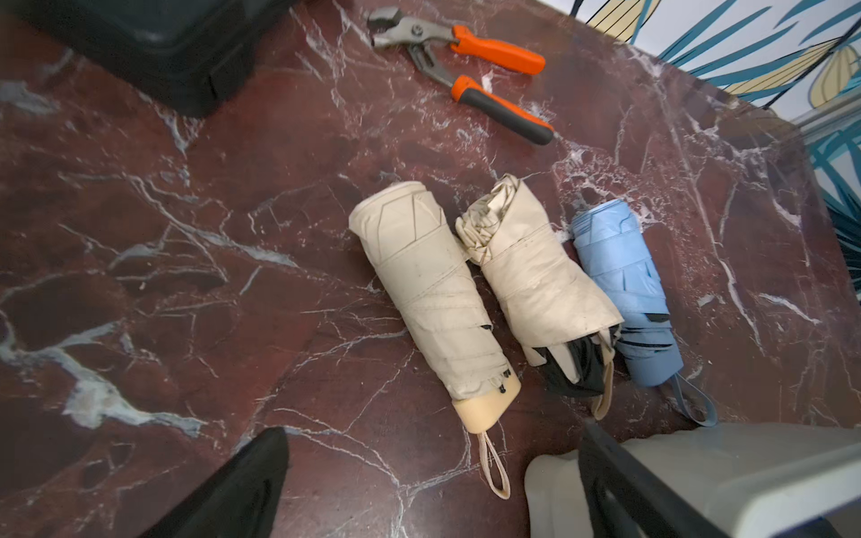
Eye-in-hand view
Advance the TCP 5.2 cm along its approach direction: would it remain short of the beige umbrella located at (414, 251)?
Yes.

